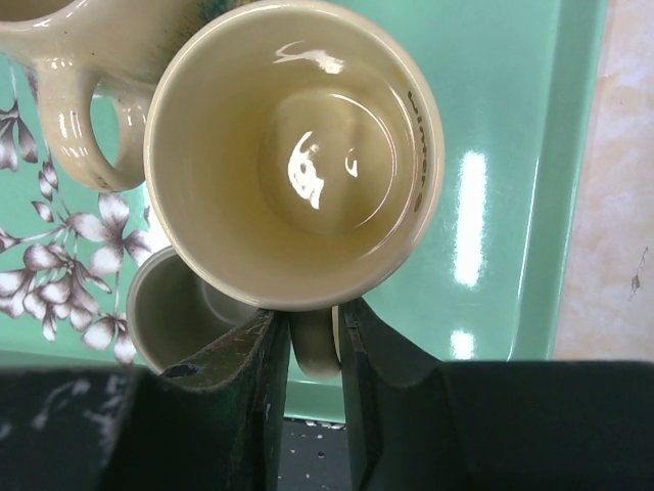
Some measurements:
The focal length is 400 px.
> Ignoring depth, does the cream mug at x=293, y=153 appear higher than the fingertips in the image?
Yes.
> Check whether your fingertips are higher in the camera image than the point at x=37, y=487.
Yes.
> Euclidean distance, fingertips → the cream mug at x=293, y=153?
5.4 cm from the fingertips.
